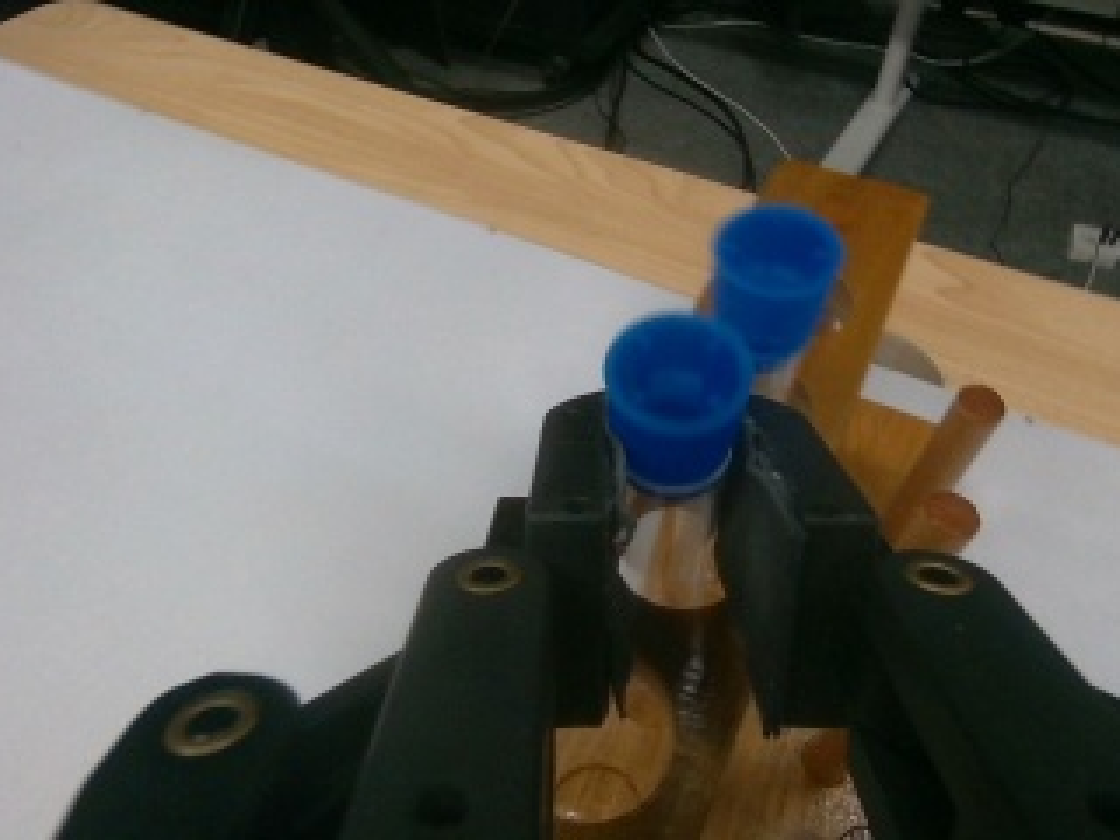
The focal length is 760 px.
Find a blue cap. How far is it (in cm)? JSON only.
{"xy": [680, 369], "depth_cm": 8.0}
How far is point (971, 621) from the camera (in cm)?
6.4
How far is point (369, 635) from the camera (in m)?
0.196
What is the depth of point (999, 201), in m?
1.336
